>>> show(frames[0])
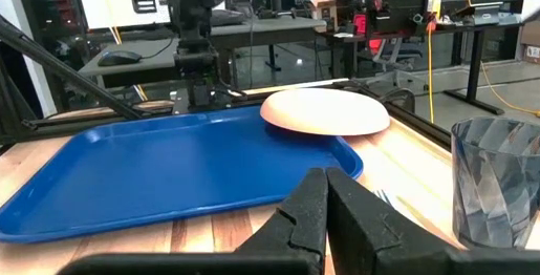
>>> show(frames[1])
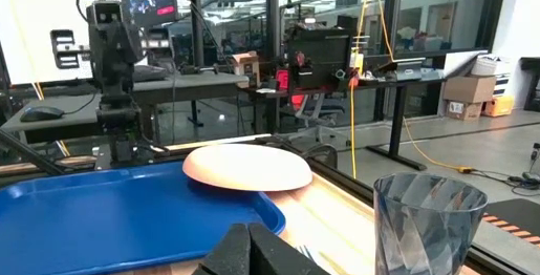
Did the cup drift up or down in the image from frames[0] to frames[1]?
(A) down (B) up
A
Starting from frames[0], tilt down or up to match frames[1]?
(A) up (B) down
A
